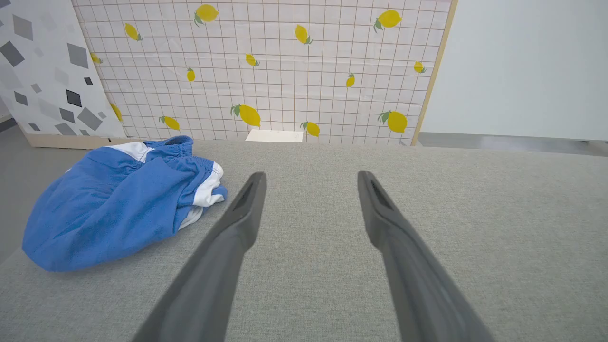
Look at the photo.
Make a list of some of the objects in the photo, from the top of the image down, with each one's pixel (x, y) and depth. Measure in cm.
lemon print grid panel: [346, 72], 82.9 cm
blue and white cloth: [116, 202], 21.7 cm

